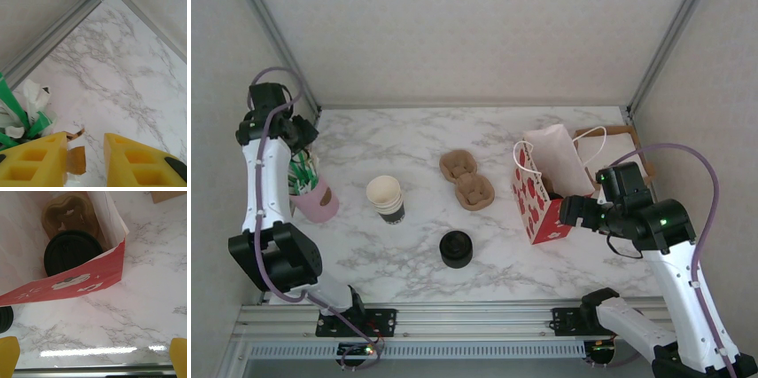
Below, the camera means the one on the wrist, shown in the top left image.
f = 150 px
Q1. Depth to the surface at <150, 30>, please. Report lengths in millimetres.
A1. 429 mm.

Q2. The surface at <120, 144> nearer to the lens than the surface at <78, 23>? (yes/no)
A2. Yes.

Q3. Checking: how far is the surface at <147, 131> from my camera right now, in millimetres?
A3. 389 mm.

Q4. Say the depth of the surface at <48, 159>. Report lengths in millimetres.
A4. 61 mm.

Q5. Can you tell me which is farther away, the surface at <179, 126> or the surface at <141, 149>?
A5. The surface at <179, 126>.

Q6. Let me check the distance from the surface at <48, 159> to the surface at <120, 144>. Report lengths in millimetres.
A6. 34 mm.

